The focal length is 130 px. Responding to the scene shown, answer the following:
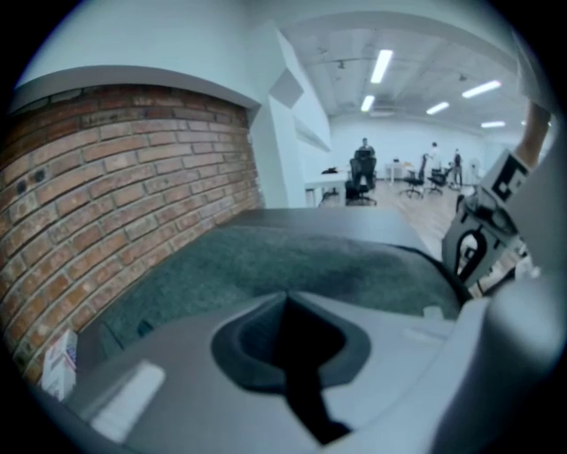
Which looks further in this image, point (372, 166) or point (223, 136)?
point (372, 166)

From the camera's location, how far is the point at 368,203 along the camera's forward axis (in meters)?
2.624

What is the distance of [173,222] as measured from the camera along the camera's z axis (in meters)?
0.431

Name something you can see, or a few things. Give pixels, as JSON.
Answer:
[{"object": "brick wall", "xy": [116, 178]}]

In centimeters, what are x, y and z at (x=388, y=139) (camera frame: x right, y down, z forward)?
(368.9, -310.6, 353.4)

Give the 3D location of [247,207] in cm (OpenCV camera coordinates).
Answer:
(-24.2, -12.2, 84.3)

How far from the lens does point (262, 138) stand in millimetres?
804

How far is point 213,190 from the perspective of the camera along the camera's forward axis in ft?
1.987

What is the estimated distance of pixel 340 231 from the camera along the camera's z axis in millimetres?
408

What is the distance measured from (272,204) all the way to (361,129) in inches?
204.94

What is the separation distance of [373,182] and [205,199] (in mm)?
2831

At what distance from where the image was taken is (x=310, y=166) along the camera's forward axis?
227.5 cm

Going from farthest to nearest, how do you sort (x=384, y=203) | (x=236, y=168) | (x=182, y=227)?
1. (x=384, y=203)
2. (x=236, y=168)
3. (x=182, y=227)

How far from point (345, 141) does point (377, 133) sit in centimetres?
125.1

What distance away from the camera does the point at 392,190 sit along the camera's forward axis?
3216 mm

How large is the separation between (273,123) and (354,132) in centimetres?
499.2

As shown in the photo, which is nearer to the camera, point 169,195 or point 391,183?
point 169,195

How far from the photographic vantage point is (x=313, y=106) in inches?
77.32
